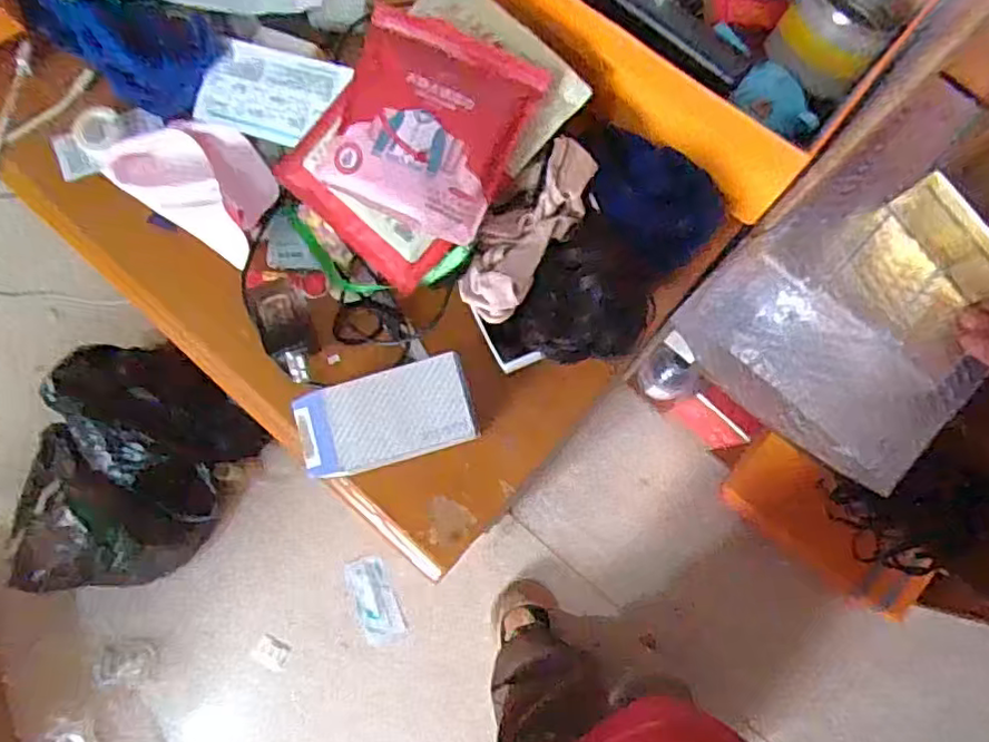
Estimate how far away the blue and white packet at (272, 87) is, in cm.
52.3
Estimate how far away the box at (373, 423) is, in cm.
49.4
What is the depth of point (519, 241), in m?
0.463
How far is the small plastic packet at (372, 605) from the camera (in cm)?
111.6
